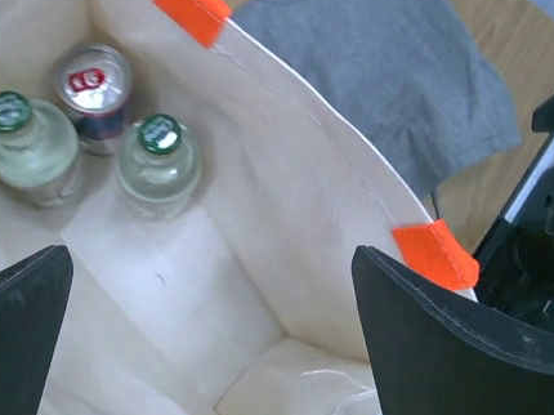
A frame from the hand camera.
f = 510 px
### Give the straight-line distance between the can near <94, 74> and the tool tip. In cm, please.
approximately 24.5 centimetres

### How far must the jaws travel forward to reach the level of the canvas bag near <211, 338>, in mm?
approximately 111 millimetres

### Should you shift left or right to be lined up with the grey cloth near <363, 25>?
right

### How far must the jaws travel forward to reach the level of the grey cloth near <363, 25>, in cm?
approximately 37.8 centimetres

